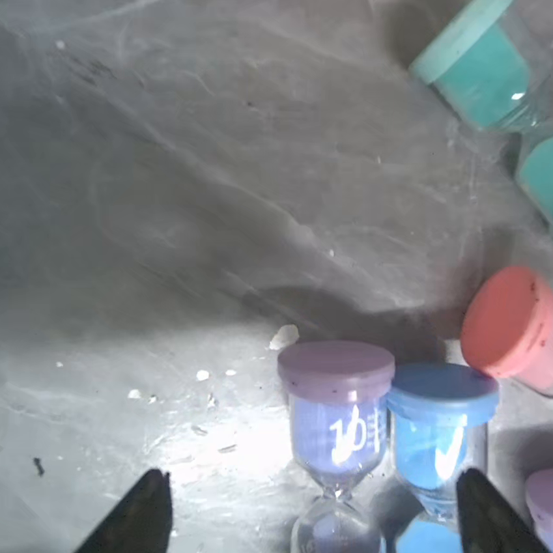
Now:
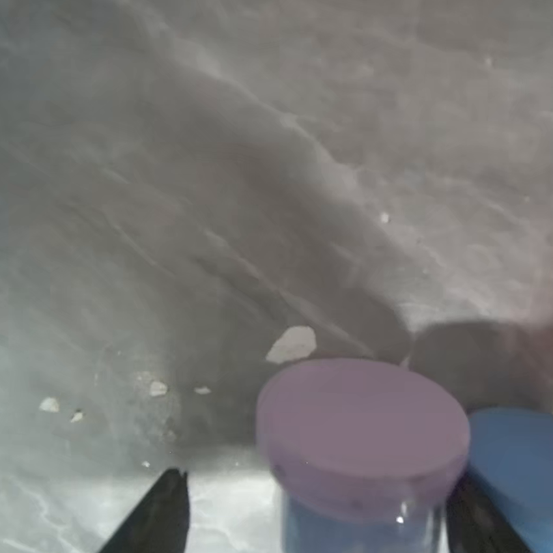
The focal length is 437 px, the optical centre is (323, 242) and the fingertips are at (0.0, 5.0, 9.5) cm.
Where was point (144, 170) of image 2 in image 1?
[189, 241]
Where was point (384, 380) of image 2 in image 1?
[343, 345]
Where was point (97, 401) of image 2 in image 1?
[165, 388]
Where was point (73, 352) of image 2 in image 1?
[149, 357]
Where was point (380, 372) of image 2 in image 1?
[340, 344]
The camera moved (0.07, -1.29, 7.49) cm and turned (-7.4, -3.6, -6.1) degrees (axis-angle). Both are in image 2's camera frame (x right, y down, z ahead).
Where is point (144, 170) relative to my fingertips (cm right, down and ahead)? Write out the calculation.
Match in image 1: (189, 241)
Lens distortion: small
With the camera's turn undone = (189, 241) rotated by (7.4, 3.6, 6.1) degrees = (221, 172)
Shift in x = 221 − 144 = 77 px
Pixels from centre = 221 − 323 = -102 px
Depth = (focal length × move right − pixels from centre × move ahead) ÷ shift = (437 × 0.07 − (-102) × 7.49) ÷ 77 = (30.59 − (-763.98)) ÷ 77 = 794.57 ÷ 77 = 10.3 cm
Right of the camera = (x − centre x) × depth ÷ focal length = (144 − 323) × 10.3 ÷ 437 = -4.2 cm
Down from the camera = (y − centre y) × depth ÷ focal length = (170 − 242) × 10.3 ÷ 437 = -1.7 cm
Offset = (right, down, depth) − fingertips = (-4.2, -1.7, 10.3) − (0.0, 5.0, 9.5) = (-4.2, -6.7, 0.8) cm
If I closed now, would that point be between the fingertips? no
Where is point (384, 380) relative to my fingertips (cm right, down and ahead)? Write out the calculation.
Match in image 1: (343, 345)
Lens distortion: small
With the camera's turn undone = (343, 345) rotated by (7.4, 3.6, 6.1) degrees = (362, 290)
Shift in y = 290 − 380 = -90 px
Pixels from centre = 290 − 242 = 48 px
Depth = (focal length × move down − pixels from centre × move ahead) ÷ shift = (437 × (-1.29) − 48 × 7.49) ÷ (-90) = (-563.73 − 359.52) ÷ (-90) = -923.25 ÷ (-90) = 10.3 cm
Right of the camera ≈ 1.5 cm
Down from the camera ≈ 3.0 cm
Offset = (right, down, depth) − fingertips = (1.5, 3.0, 10.3) − (0.0, 5.0, 9.5) = (1.5, -2.0, 0.8) cm
If I closed now, would that point be between the fingertips? no
